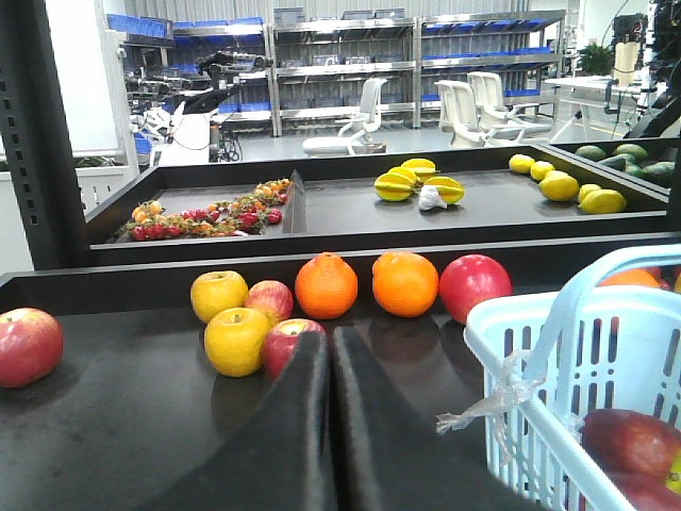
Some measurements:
The depth of point [226, 392] is 60.0cm.
The real-world distance between point [201, 413] and point [226, 392] is approximately 4.2cm.
Between point [201, 413] and point [562, 158], the greater distance from the camera belongs to point [562, 158].
In this photo, of point [538, 367] and point [136, 342], the one closer to the camera is point [538, 367].
The camera is separated from point [90, 311] by 80.9cm.
